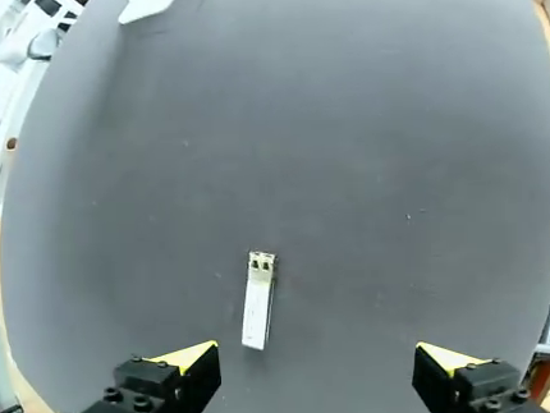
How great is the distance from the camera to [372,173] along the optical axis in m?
0.142

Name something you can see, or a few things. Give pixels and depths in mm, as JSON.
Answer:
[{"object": "optical module", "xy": [259, 301], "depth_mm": 140}]

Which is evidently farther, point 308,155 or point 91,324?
point 91,324

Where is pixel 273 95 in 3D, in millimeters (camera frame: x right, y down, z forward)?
(-3, -73, 165)

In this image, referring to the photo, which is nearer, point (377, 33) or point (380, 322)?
point (380, 322)

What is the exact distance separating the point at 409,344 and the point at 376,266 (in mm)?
50

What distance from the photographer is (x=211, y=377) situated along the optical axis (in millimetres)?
89

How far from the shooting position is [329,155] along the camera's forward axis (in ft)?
0.492

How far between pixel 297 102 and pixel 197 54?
10.3 cm

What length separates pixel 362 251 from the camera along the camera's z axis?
137 millimetres

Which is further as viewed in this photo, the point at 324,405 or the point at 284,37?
the point at 284,37

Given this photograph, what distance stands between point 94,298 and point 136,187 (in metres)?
0.101

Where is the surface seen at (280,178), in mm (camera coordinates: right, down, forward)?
(3, -16, 155)

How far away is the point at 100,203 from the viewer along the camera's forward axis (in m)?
0.190

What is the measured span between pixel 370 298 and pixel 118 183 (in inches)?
7.75

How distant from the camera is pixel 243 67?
17.5 centimetres

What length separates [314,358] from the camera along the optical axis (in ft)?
0.438

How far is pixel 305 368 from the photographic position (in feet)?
0.438
